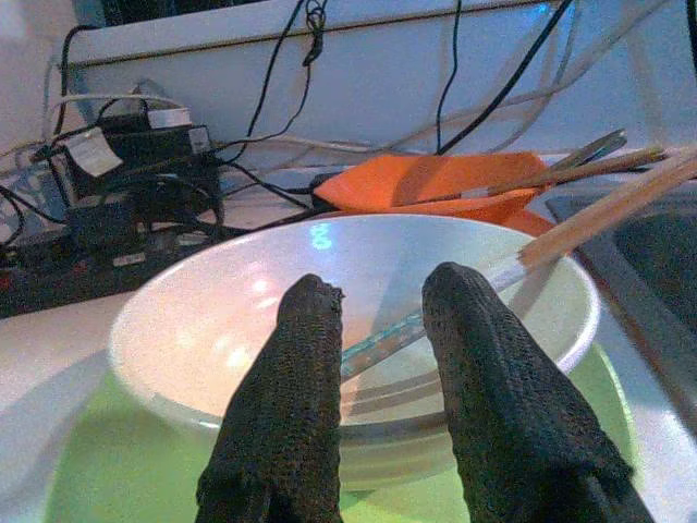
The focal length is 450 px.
How far apart, point to point, are the surface at 141,398 and the surface at 628,424?
161 mm
Find the distance between the surface at 196,110 and the camera.
590 mm
Please tell me the depth of the surface at 141,398 as seen from the camera.
116 mm
Who's closer to the camera, the surface at 628,424 or the surface at 47,201?
the surface at 628,424
Find the depth of the surface at 273,453.
57 mm
From the camera's point of view, which is nearer: the surface at 432,339 or the surface at 62,15?
the surface at 432,339
